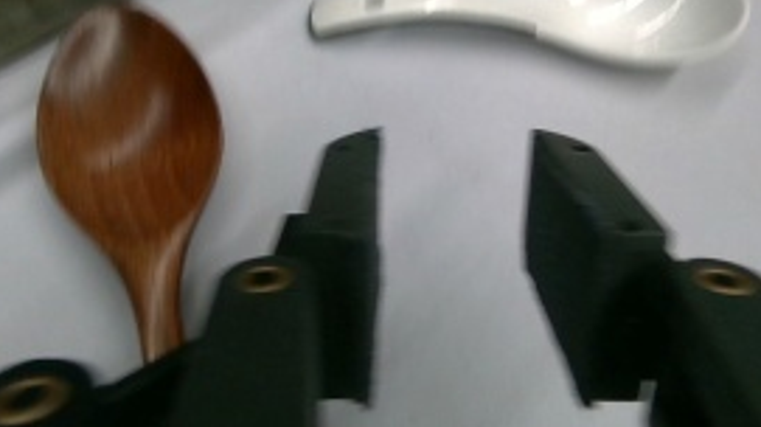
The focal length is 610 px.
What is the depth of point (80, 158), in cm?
14.2
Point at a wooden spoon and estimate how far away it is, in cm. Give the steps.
Pixel: (130, 130)
Edges: (70, 214), (220, 130)
Span in pixels = √((220 - 70)² + (214 - 130)²) = 172 px
True span ≈ 3.8 cm
Depth = focal length · true span / span in pixels = 610 · 3.8 / 172 = 13.5 cm
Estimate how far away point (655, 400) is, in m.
0.072
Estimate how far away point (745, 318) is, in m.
0.062
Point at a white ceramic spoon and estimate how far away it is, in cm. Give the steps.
Pixel: (655, 12)
Edges: (313, 14), (745, 14)
Span in pixels = 745 - 313 = 432 px
True span ≈ 13.1 cm
Depth = focal length · true span / span in pixels = 610 · 13.1 / 432 = 18.5 cm
